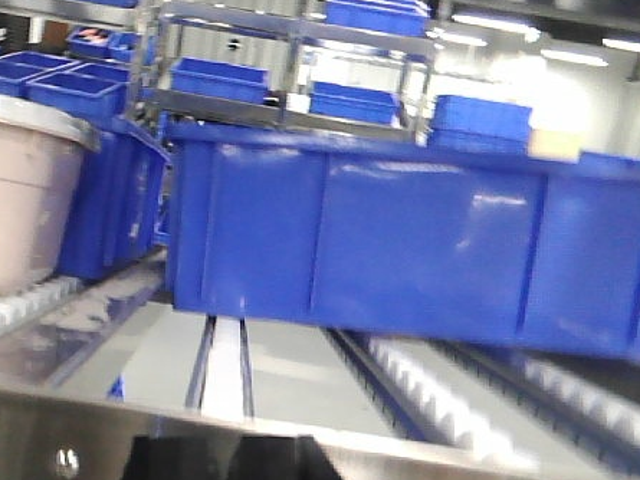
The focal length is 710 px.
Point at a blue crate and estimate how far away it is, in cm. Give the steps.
Location: (419, 236)
Endpoints: (410, 334), (426, 149)
Size in the image = √((426 - 410)² + (334 - 149)²) = 186 px
Actual size ≈ 16.1 cm
Distance = focal length × actual size / size in the image = 710 × 16.1 / 186 = 61.5 cm
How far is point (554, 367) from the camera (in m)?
0.640
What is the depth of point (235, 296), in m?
0.635
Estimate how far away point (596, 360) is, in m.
0.659
